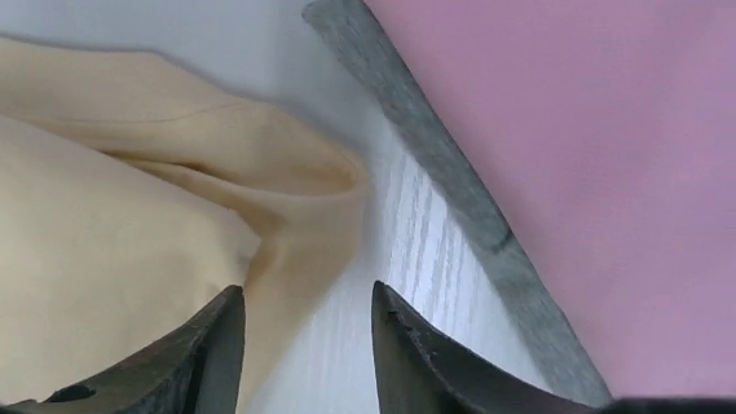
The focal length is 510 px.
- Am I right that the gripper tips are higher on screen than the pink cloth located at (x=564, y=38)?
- no
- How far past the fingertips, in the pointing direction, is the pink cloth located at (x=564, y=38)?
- 1.5in
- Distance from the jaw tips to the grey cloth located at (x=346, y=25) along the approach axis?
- 2.6in
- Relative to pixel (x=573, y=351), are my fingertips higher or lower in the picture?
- higher
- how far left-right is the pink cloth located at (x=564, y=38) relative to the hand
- 2.6in to the right
